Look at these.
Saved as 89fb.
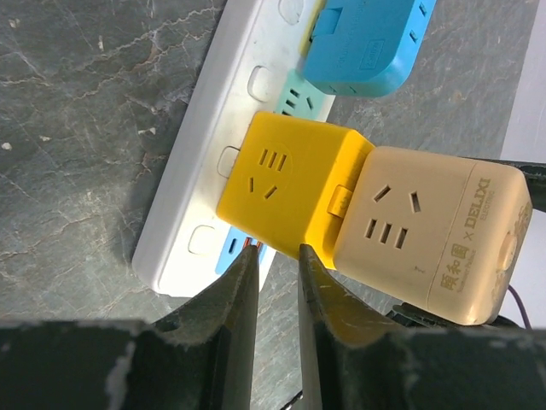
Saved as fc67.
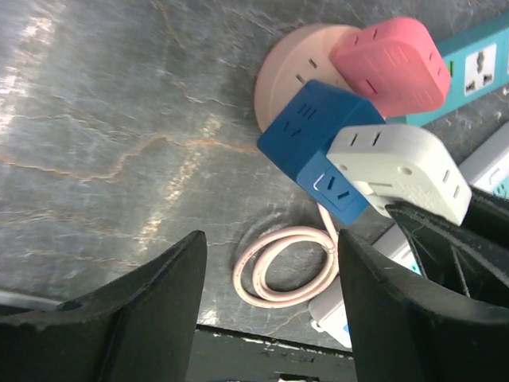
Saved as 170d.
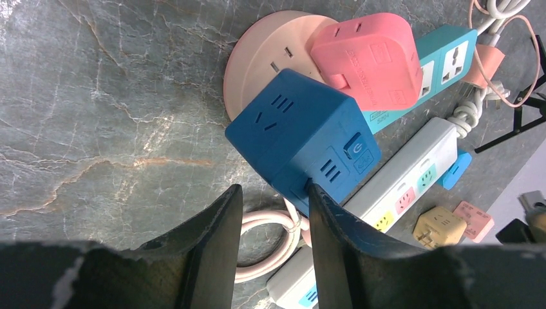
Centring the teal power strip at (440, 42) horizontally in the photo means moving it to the left.
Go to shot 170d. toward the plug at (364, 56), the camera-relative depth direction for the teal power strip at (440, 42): closer
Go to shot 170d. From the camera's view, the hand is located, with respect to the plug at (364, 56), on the left.
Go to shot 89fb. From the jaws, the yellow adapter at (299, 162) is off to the right as seen in the photo.
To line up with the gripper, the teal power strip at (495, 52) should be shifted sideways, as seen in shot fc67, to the left.
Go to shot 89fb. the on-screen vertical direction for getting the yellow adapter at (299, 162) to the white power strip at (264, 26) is up
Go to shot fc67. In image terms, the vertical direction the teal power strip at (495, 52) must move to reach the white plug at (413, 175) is down.
